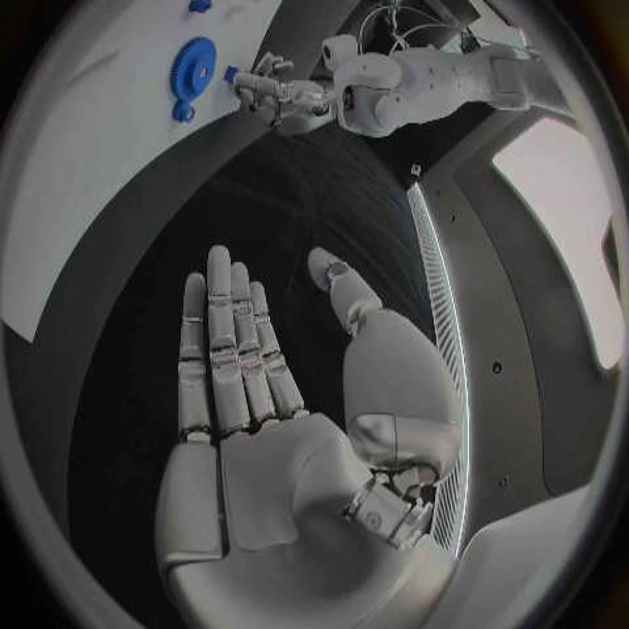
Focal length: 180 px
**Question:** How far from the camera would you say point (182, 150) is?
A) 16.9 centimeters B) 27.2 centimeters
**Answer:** A

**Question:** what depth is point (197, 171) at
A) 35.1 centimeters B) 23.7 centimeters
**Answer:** B

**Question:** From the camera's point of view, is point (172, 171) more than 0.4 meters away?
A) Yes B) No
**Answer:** B

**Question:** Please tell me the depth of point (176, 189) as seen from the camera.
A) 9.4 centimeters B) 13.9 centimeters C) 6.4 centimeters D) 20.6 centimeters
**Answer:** D

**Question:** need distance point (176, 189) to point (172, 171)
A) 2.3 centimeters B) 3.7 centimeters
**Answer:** B

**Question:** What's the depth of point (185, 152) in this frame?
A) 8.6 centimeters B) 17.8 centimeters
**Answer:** B

